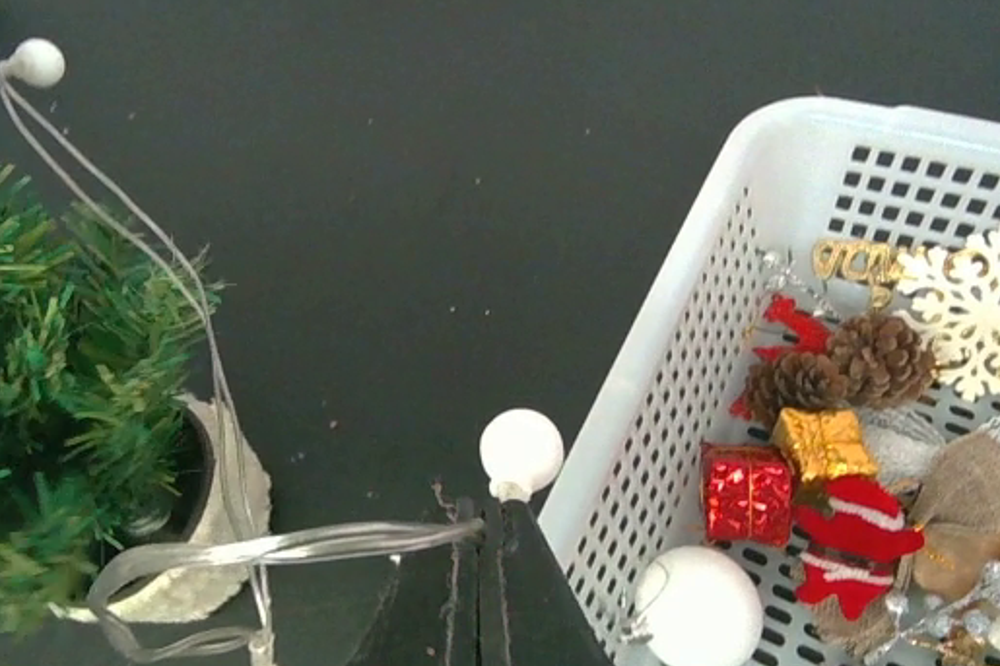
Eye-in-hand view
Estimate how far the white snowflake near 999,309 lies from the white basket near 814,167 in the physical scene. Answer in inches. 4.0 inches
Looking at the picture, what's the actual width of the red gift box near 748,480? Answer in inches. 1.4 inches
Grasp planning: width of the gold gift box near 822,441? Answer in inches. 1.3 inches
